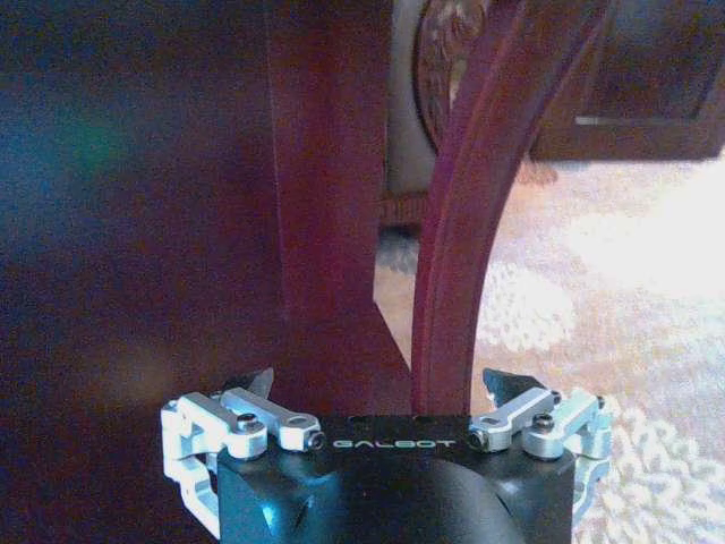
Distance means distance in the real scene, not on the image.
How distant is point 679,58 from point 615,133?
0.318 m

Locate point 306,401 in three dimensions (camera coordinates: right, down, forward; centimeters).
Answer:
(-8.4, 20.7, 72.0)

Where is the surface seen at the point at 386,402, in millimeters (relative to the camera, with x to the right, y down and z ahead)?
(47, 210, 725)

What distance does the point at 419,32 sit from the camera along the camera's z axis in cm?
91.3

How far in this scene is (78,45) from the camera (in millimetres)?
557

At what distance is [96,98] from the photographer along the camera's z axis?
0.590 metres

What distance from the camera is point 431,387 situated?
54.1 centimetres

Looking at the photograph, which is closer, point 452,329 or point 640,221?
point 452,329

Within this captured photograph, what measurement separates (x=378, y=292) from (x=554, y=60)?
2.630 feet

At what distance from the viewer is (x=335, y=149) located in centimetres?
72.2

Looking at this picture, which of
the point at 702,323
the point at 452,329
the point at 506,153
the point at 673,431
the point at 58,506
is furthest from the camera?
the point at 702,323

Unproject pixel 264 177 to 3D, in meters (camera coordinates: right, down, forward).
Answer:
(-0.150, -0.156, 0.711)

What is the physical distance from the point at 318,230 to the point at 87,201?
36.0cm

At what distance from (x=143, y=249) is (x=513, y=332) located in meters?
0.760

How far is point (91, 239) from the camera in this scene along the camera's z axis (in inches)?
26.63

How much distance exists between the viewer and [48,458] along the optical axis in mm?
619

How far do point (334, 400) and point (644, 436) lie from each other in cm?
55.4

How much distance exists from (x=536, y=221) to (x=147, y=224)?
3.772 feet

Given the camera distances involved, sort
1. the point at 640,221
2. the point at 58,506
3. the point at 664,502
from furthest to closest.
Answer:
the point at 640,221 > the point at 664,502 > the point at 58,506

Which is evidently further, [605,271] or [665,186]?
[665,186]

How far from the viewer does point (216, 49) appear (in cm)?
60.2

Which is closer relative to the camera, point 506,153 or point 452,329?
point 506,153

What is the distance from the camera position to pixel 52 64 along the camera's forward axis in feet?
1.834
